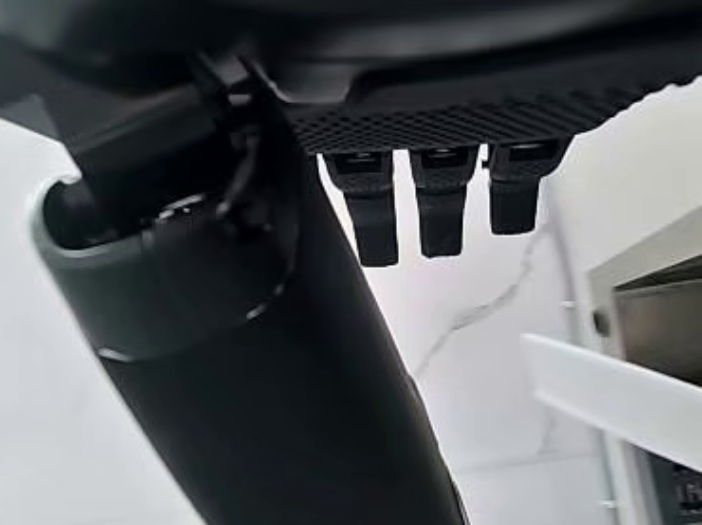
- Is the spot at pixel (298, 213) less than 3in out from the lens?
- Yes.
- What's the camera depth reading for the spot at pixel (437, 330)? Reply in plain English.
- Maybe 23in.
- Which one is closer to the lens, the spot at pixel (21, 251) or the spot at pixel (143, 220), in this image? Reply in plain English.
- The spot at pixel (143, 220) is closer.
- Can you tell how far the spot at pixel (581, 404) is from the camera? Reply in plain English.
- Roughly 10in from the viewpoint.
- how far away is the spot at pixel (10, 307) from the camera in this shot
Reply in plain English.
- Roughly 26in from the viewpoint.
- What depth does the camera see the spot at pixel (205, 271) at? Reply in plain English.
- Approximately 2in.
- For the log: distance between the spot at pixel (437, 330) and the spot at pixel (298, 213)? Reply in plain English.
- About 21in apart.
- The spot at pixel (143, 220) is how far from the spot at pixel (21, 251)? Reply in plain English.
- About 28in, straight-line.
